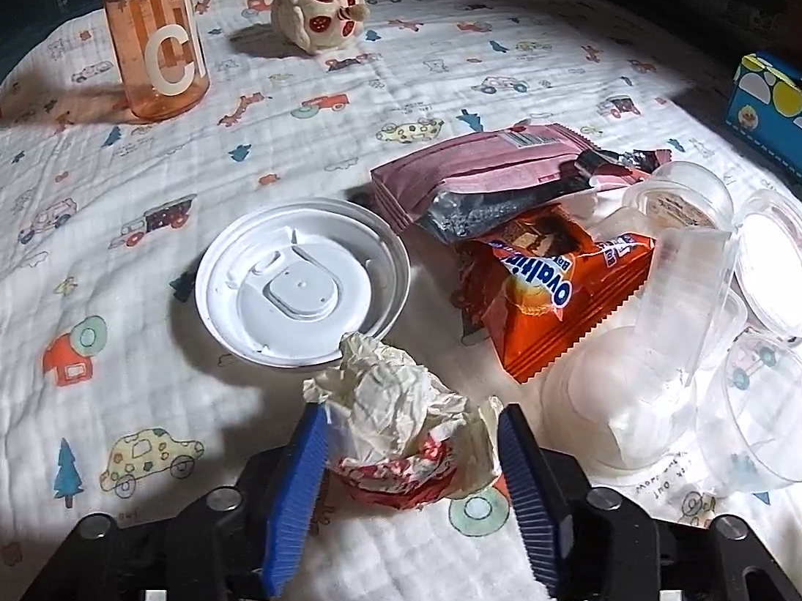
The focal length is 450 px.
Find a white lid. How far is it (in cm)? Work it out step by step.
Pixel: (298, 274)
Edge pixels: (199, 311), (406, 255)
Apparent size = sqrt((406 - 199)^2 + (311 - 255)^2) = 214 px
Physical size: about 9.7 cm
Distance = focal length * physical size / apparent size = 450 * 9.7 / 214 = 20.4 cm
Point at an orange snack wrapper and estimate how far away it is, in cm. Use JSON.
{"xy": [538, 281], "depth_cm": 15.1}
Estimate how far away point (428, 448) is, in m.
0.122
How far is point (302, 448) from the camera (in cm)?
9.7
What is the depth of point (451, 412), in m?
0.130
